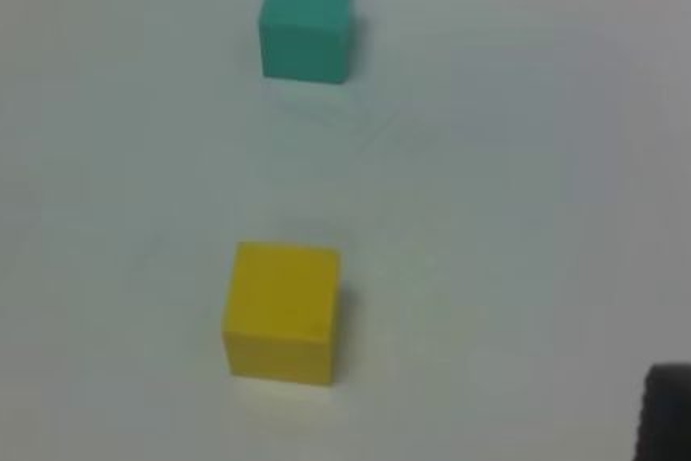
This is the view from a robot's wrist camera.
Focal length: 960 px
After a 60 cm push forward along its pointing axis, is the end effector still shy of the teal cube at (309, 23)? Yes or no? No.
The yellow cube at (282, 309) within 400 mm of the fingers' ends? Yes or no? Yes.
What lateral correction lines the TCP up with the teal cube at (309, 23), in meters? 0.024 m right.
